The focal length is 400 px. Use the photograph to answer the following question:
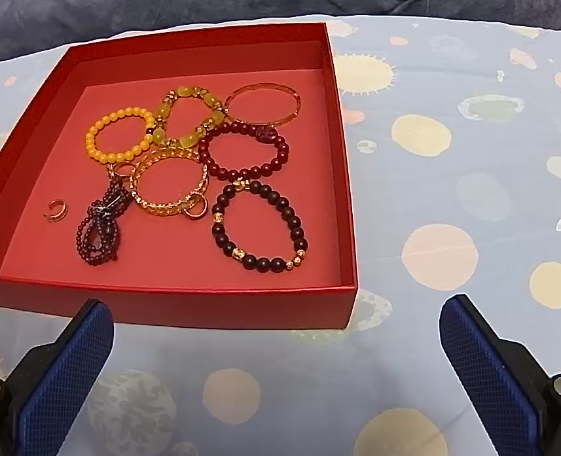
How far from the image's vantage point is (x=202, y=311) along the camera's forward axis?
19.3cm

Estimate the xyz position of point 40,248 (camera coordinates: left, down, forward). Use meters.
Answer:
(0.167, 0.017, 0.250)

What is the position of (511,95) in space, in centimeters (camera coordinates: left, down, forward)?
(-21.4, -11.7, 31.7)

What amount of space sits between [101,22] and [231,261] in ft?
2.529

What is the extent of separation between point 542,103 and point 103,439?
1.405ft

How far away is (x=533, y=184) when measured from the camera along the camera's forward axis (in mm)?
257

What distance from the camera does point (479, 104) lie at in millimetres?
311

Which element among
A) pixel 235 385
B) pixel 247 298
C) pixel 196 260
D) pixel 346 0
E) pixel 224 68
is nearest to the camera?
pixel 247 298

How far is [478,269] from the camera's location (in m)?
0.224

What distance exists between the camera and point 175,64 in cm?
33.8

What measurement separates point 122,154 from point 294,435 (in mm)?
229

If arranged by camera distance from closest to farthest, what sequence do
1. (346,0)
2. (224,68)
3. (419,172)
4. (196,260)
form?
(196,260), (419,172), (224,68), (346,0)

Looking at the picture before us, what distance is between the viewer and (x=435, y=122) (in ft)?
0.980

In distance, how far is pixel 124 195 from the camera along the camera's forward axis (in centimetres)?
26.1

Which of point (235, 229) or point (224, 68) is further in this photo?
point (224, 68)

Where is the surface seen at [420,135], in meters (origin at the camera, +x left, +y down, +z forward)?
(-0.107, -0.069, 0.292)

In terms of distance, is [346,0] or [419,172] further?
[346,0]

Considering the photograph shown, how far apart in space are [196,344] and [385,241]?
0.126 m

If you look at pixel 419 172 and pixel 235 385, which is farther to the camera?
pixel 419 172

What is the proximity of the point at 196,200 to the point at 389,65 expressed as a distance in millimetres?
222

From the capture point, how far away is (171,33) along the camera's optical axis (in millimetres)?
311

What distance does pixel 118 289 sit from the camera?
17.6 centimetres

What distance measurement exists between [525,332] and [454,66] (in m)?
0.262
